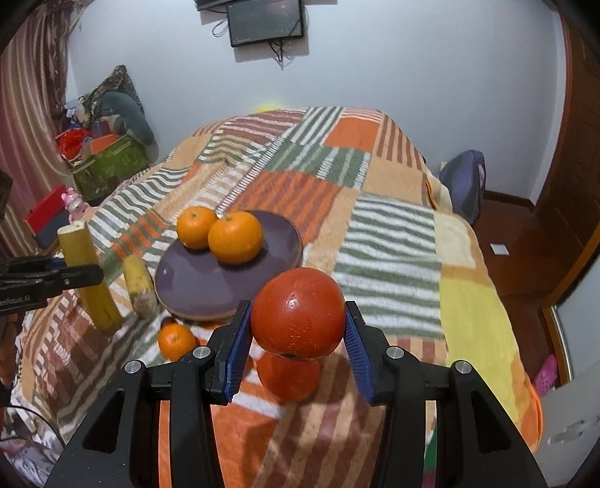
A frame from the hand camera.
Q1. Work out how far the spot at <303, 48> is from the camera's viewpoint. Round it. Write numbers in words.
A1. ninety-four centimetres

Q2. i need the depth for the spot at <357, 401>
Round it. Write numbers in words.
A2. sixteen centimetres

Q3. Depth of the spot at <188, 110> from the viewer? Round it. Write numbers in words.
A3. one hundred twenty-two centimetres

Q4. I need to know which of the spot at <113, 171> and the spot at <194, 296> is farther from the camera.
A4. the spot at <113, 171>

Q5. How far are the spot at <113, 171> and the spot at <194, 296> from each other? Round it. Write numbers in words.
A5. one hundred forty-eight centimetres

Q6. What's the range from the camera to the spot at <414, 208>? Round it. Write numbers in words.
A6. thirty-four centimetres

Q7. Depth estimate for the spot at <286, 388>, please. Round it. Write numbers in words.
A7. fourteen centimetres

